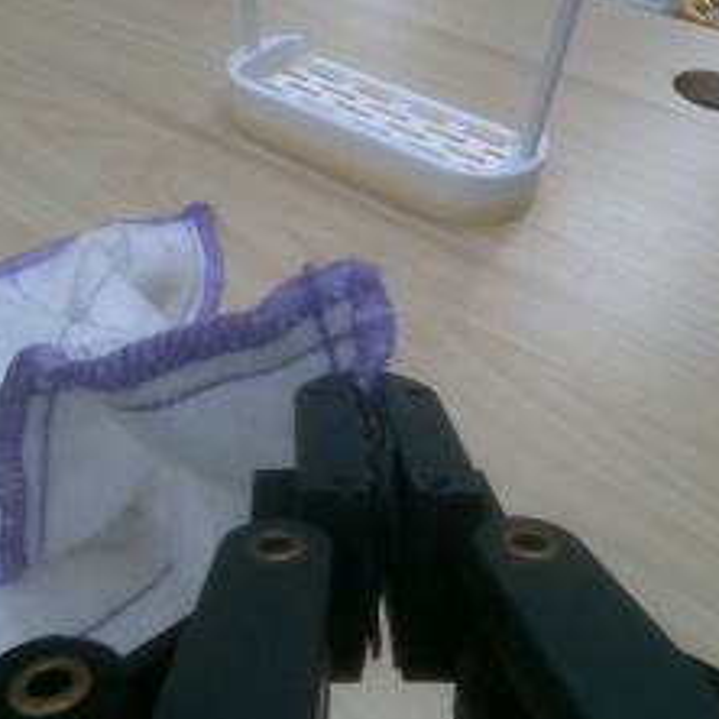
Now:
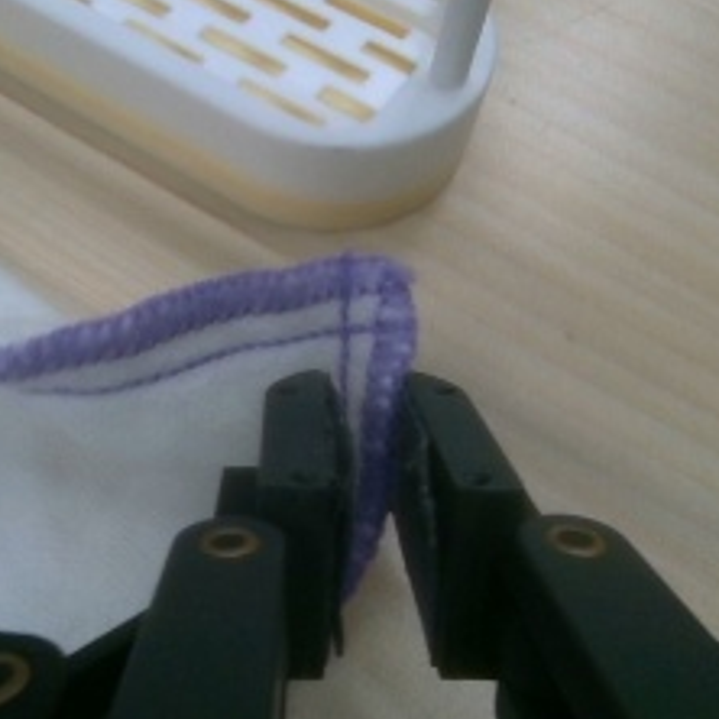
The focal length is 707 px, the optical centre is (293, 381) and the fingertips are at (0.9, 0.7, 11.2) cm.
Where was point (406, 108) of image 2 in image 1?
[508, 165]
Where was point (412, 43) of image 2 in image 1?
[504, 149]
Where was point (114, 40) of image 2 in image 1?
[355, 121]
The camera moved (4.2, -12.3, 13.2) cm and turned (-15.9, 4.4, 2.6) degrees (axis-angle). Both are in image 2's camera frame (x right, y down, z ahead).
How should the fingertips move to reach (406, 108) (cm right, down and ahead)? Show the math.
Same point in image 1: (508, 165)
Lens distortion: small
With the camera's turn undone = (508, 165) rotated by (15.9, -4.4, -2.6) degrees = (459, -78)
Disparity in y = -78 - 108 = -186 px
Pixels from centre = -78 - 381 = -459 px
Depth = (focal length * move down - pixels from centre * move ahead) / disparity = (707 * (-12.3) - (-459) * 13.2) / (-186) = (-8696.1 - (-6058.8)) / (-186) = -2637.3 / (-186) = 14.2 cm
Right of the camera = (x - centre x) * depth / focal length = (406 - 293) * 14.2 / 707 = 2.3 cm
Down from the camera = (y - centre y) * depth / focal length = (108 - 381) * 14.2 / 707 = -5.5 cm
From the fingertips = (right, down, depth) - fingertips = (2.3, -5.5, 14.2) - (0.9, 0.7, 11.2) = (1.4, -6.2, 3.0) cm
Between the fingers? no
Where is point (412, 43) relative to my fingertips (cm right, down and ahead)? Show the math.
Same point in image 1: (504, 149)
Lens distortion: small
With the camera's turn undone = (504, 149) rotated by (15.9, -4.4, -2.6) degrees = (455, -99)
Disparity in y = -99 - 43 = -142 px
Pixels from centre = -99 - 381 = -480 px
Depth = (focal length * move down - pixels from centre * move ahead) / disparity = (707 * (-12.3) - (-480) * 13.2) / (-142) = (-8696.1 - (-6336)) / (-142) = -2360.1 / (-142) = 16.6 cm
Right of the camera = (x - centre x) * depth / focal length = (412 - 293) * 16.6 / 707 = 2.8 cm
Down from the camera = (y - centre y) * depth / focal length = (43 - 381) * 16.6 / 707 = -7.9 cm
From the fingertips = (right, down, depth) - fingertips = (2.8, -7.9, 16.6) - (0.9, 0.7, 11.2) = (1.9, -8.6, 5.4) cm
Between the fingers? no
